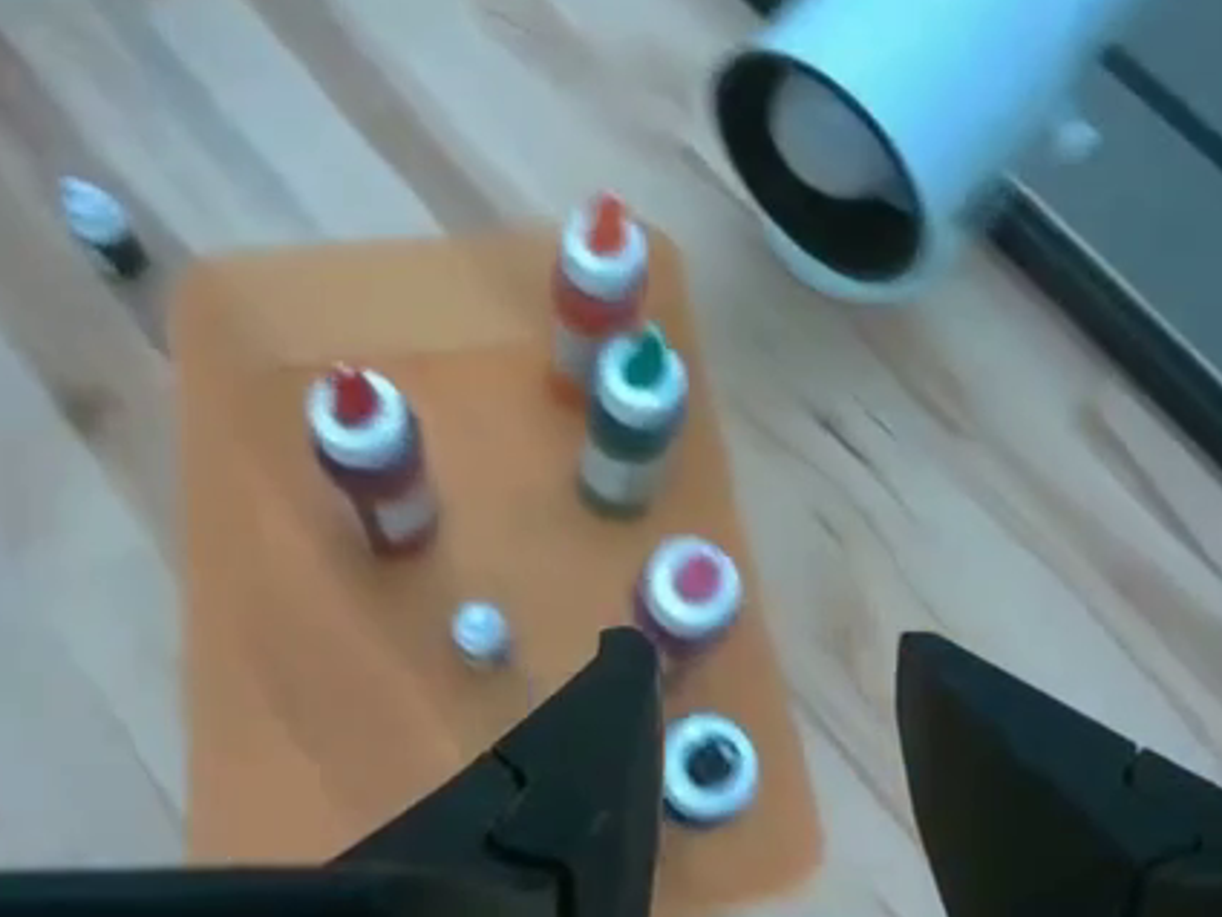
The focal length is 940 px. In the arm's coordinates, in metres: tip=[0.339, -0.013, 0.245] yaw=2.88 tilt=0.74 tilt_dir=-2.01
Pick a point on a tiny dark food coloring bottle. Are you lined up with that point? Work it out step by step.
Tiny dark food coloring bottle: at (710, 759)
Where the gripper would land if lowered vertically: (608, 808)
Error right in the picture ~ 0.023 m
Error up in the picture ~ 0.008 m
Picture right, in the arm's axes = (cos(yaw), sin(yaw)) = (cos(2.88), sin(2.88)) = (-0.966, 0.259)
Picture up, in the arm's axes = (-sin(yaw), cos(yaw)) = (-0.259, -0.966)
Move = error right * picture right + error up * picture up = 0.023 * (-0.966, 0.259) + 0.008 * (-0.259, -0.966) = (-0.024, -0.002) m
New position = tip + move = (0.339, -0.013) + (-0.024, -0.002) = (0.315, -0.015) m
Distance to move = sqrt((-0.024)**2 + (-0.002)**2) = 0.024 m
Lined up (within 0.02 m)? 0.024 >= 0.02, so no
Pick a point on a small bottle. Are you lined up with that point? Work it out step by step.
Small bottle: at (364, 425)
Where the gripper would land if lowered vertically: (608, 808)
Error right in the picture ~ -0.086 m
Error up in the picture ~ 0.106 m
Picture right, in the arm's axes = (cos(yaw), sin(yaw)) = (cos(2.88), sin(2.88)) = (-0.966, 0.259)
Picture up, in the arm's axes = (-sin(yaw), cos(yaw)) = (-0.259, -0.966)
Move = error right * picture right + error up * picture up = -0.086 * (-0.966, 0.259) + 0.106 * (-0.259, -0.966) = (0.056, -0.125) m
New position = tip + move = (0.339, -0.013) + (0.056, -0.125) = (0.395, -0.138) m
Distance to move = sqrt(0.056**2 + (-0.125)**2) = 0.137 m
Lined up (within 0.02 m)? 0.137 >= 0.02, so no
